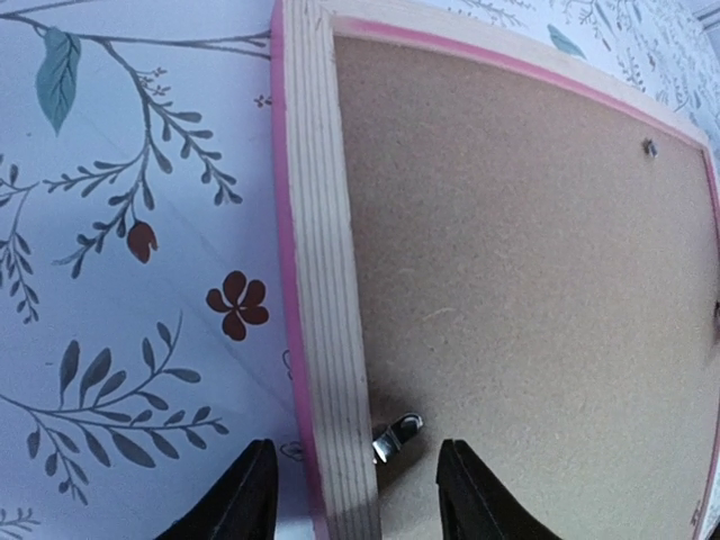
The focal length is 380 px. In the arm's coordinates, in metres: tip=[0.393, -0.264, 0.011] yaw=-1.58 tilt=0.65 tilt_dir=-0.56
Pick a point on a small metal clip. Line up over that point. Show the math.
Small metal clip: at (394, 435)
Spot straight below the gripper: (357, 458)
Gap right in the image ≈ 0.009 m
Gap up in the image ≈ 0.006 m
Image right, in the arm's axes = (cos(yaw), sin(yaw)) = (cos(-1.58), sin(-1.58)) = (-0.009, -1.000)
Image up, in the arm's axes = (-sin(yaw), cos(yaw)) = (1.000, -0.009)
Move = gap right × image right + gap up × image up = 0.009 × (-0.009, -1.000) + 0.006 × (1.000, -0.009) = (0.006, -0.009) m
Target = tip + move = (0.393, -0.264) + (0.006, -0.009) = (0.399, -0.273) m
Distance to move = √(0.006² + (-0.009)²) = 0.011 m
Lined up to begin with (within 0.02 m)? 0.011 < 0.02, so yes
